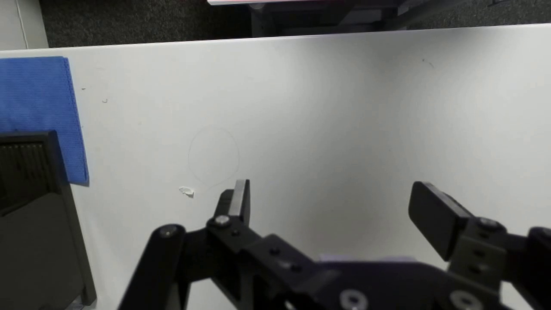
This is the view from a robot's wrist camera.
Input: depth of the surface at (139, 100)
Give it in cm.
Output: 44.4 centimeters
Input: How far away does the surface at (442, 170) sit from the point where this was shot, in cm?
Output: 44.0 centimeters
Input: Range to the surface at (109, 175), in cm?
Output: 47.9 centimeters
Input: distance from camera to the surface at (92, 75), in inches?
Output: 17.3 inches
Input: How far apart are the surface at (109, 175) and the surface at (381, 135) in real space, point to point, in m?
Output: 0.431 meters
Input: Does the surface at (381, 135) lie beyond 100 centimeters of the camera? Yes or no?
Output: no
